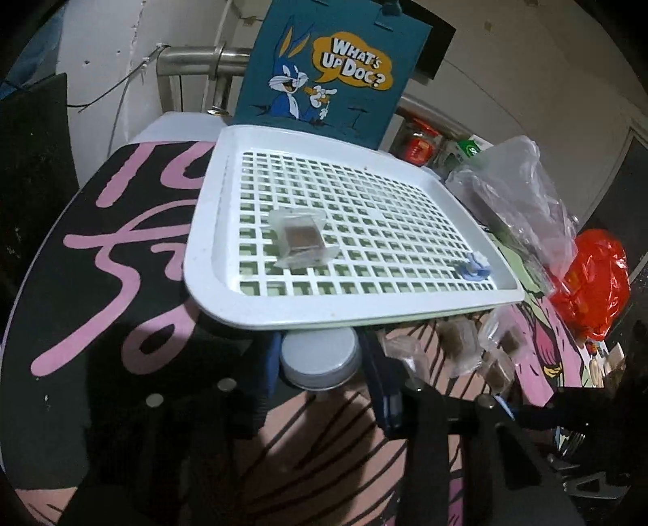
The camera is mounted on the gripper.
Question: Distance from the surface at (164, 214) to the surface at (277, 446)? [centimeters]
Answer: 17.9

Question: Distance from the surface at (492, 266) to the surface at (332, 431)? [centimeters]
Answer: 25.9

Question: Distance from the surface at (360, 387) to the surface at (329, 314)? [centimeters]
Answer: 5.0

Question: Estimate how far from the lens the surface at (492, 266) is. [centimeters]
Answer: 24.7

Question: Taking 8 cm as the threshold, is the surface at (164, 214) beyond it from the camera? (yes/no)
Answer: Yes

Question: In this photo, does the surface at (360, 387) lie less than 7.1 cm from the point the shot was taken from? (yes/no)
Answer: No

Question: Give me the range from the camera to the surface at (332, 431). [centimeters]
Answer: 10.8

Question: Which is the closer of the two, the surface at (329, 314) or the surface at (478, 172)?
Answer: surface at (329, 314)

